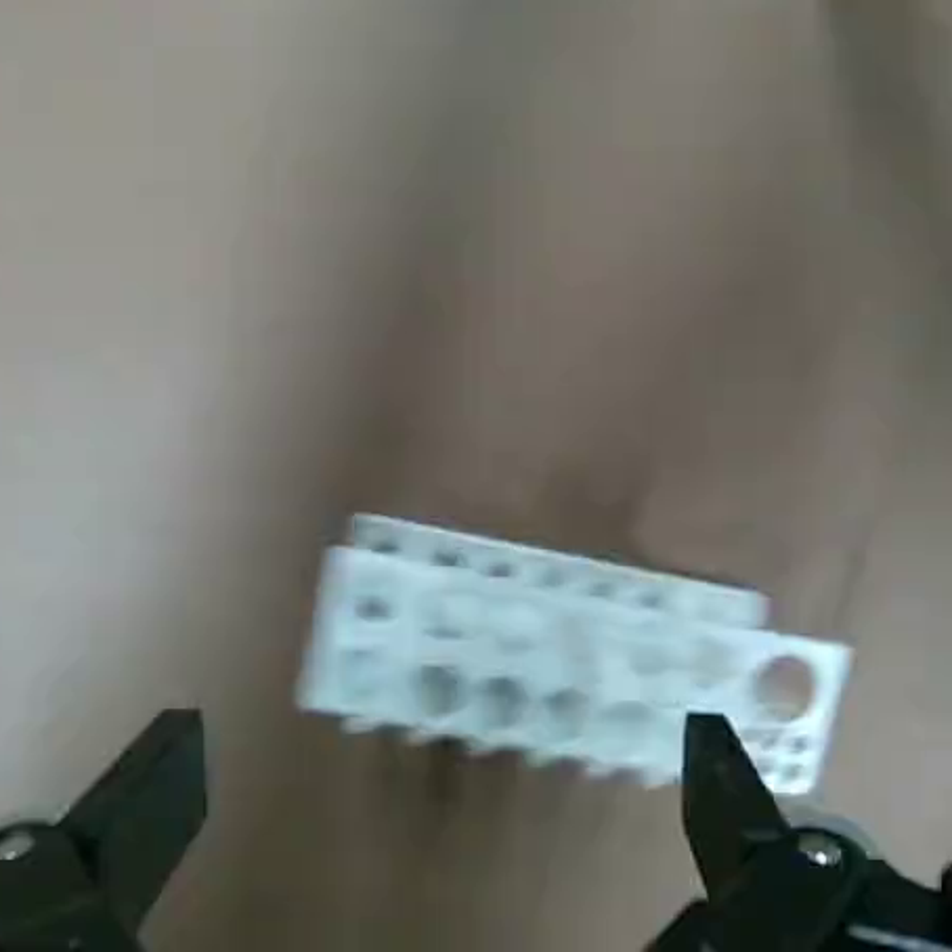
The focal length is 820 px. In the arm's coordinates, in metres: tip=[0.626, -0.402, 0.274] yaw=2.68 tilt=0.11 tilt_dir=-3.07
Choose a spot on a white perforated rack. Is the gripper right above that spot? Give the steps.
White perforated rack: pixel (491, 659)
Spot straight below the gripper: (435, 519)
Offset right in the picture ≈ 0.022 m
Offset up in the picture ≈ -0.045 m
Picture right, in the arm's axes = (cos(yaw), sin(yaw)) = (cos(2.68), sin(2.68)) = (-0.895, 0.445)
Picture up, in the arm's axes = (-sin(yaw), cos(yaw)) = (-0.445, -0.895)
Move = offset right · picture right + offset up · picture up = 0.022 · (-0.895, 0.445) + (-0.045) · (-0.445, -0.895) = (0.000, 0.050) m
Target = tip + move = (0.626, -0.402) + (0.000, 0.050) = (0.626, -0.352) m
Distance to move = √(0.000² + 0.050²) = 0.050 m
Lined up (within 0.02 m)? 0.050 ≥ 0.02, so no
